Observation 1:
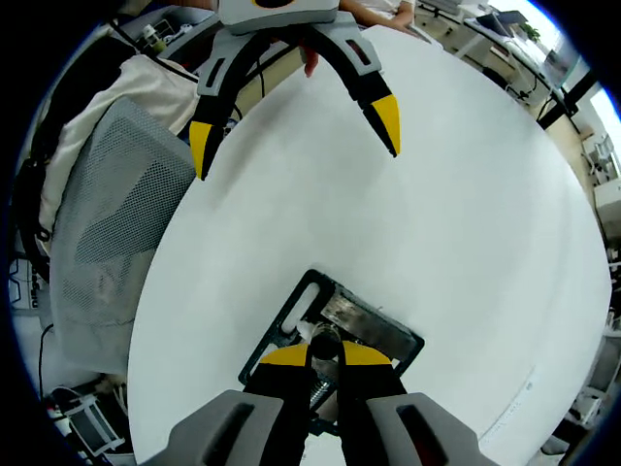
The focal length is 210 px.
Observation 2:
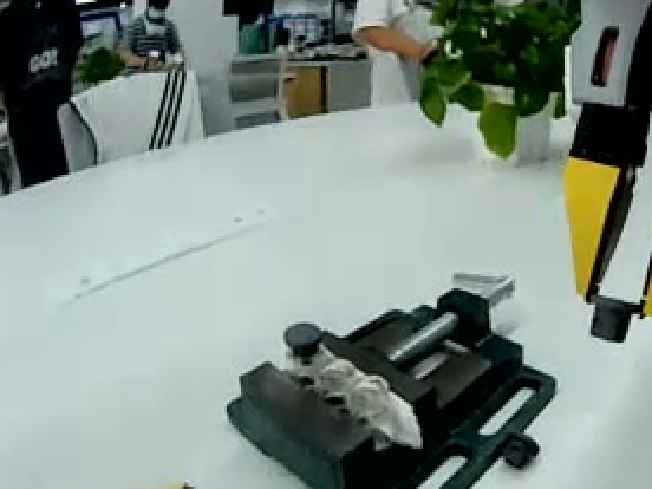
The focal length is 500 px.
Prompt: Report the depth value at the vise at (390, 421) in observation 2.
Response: 21.2 cm.

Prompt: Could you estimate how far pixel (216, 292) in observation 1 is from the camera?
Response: 19.8 cm.

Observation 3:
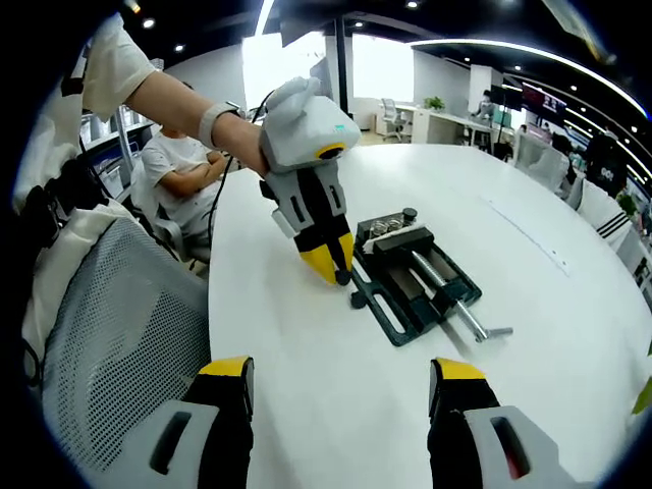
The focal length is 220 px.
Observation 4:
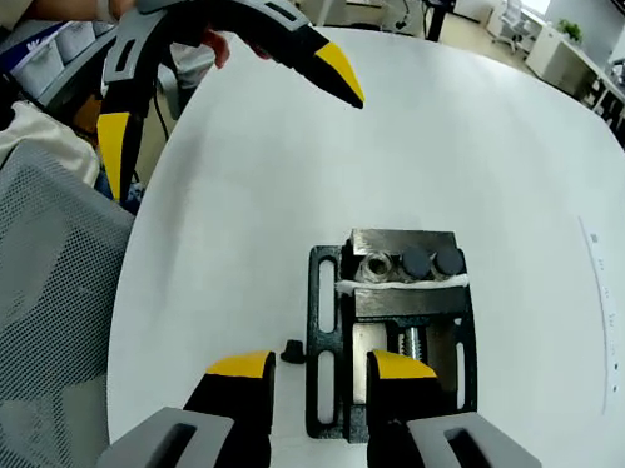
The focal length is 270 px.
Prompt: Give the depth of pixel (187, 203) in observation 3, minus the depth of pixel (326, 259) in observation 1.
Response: 59.9 cm.

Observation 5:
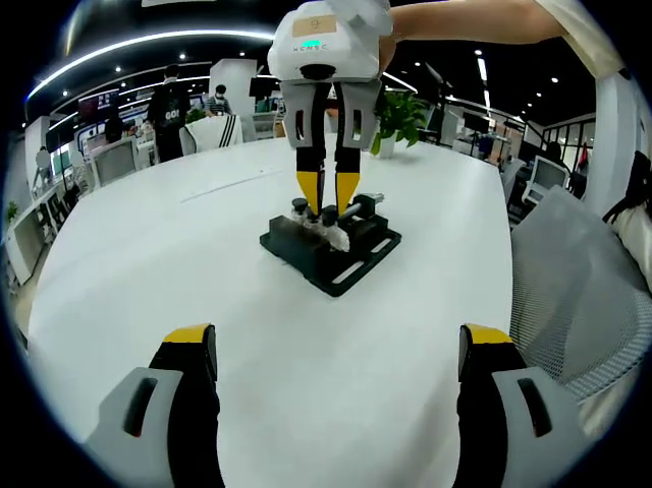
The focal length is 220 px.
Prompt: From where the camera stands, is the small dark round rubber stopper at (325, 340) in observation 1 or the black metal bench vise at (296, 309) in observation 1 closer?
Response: The small dark round rubber stopper.

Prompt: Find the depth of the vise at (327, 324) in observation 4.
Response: 19.3 cm.

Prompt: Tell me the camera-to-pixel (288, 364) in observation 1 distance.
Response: 7.7 cm.

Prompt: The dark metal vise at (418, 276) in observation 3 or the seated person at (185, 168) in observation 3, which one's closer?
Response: The dark metal vise.

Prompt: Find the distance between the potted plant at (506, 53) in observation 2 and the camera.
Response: 71.0 cm.

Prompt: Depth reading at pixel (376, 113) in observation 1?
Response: 12.1 cm.

